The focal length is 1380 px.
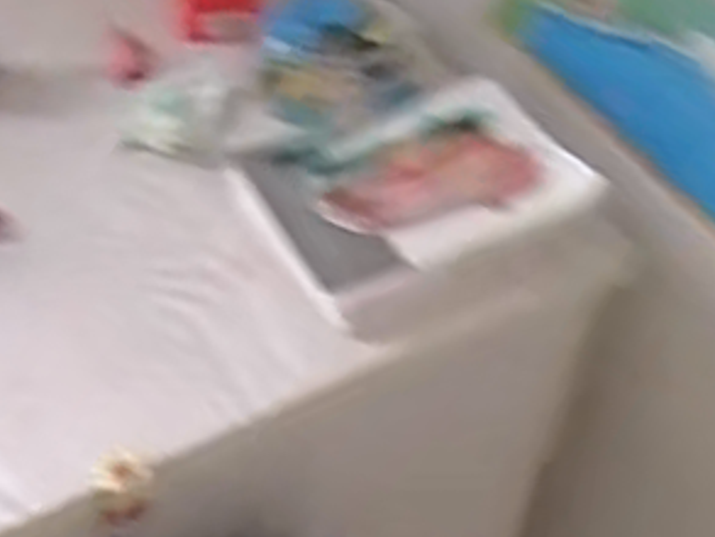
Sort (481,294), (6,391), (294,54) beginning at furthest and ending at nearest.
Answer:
(294,54), (481,294), (6,391)

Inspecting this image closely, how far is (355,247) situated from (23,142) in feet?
0.857

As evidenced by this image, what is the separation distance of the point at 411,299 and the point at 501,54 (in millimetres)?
283

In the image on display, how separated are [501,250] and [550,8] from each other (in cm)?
22.1

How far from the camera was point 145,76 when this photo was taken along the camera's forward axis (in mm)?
998

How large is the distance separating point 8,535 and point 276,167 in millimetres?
303

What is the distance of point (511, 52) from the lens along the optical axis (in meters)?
1.072

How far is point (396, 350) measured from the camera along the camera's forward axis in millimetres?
890

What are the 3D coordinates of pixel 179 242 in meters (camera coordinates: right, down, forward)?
(-0.119, -0.017, 0.917)

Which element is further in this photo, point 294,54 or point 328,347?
point 294,54

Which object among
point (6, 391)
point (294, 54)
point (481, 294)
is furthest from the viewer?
point (294, 54)

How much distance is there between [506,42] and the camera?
1.071 m

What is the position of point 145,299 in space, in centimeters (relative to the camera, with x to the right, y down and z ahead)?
(-13.6, 2.0, 88.0)

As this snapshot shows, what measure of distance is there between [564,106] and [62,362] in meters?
0.429

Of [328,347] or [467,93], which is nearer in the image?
[328,347]

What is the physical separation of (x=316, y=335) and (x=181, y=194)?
15.5 cm

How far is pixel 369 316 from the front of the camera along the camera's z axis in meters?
0.866

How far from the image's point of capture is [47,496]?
772mm

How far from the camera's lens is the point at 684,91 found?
0.942 m

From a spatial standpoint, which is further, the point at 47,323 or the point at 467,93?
the point at 467,93

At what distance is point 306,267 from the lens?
0.881 meters

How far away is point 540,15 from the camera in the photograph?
3.394 feet

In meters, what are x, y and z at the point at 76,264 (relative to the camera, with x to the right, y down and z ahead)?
(-0.184, -0.002, 0.894)
